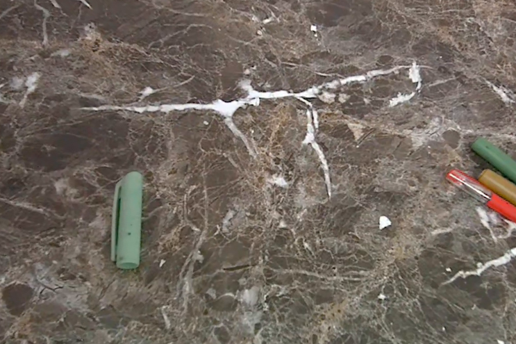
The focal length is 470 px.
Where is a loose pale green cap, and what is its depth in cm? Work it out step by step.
Position in the image: (127, 221)
Endpoints: (124, 269), (129, 172)
Apparent size = √((129 − 124)² + (269 − 172)²) = 97 px
Physical size ≈ 5.9 cm
Depth = focal length × physical size / apparent size = 470 × 5.9 / 97 = 28.6 cm
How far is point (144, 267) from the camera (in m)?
0.29
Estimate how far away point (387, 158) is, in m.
0.37
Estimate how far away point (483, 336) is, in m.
0.32
